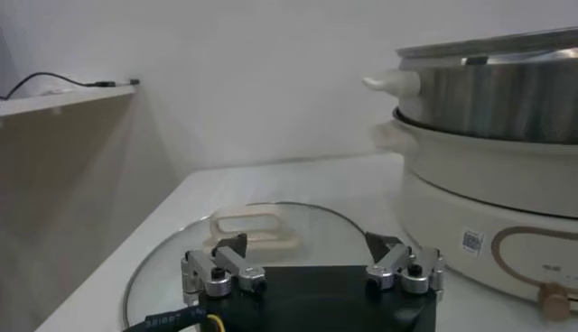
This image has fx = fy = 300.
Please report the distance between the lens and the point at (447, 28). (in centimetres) Depth: 58.4 centimetres.
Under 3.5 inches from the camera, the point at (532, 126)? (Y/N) N
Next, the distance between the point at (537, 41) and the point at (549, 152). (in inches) Somewhere around 2.9 inches.
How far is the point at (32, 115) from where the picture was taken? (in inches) The point at (32, 115) sits about 26.4 inches away.
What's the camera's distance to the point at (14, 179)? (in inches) Its depth is about 28.5 inches.
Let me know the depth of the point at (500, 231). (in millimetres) Around 240 millimetres.
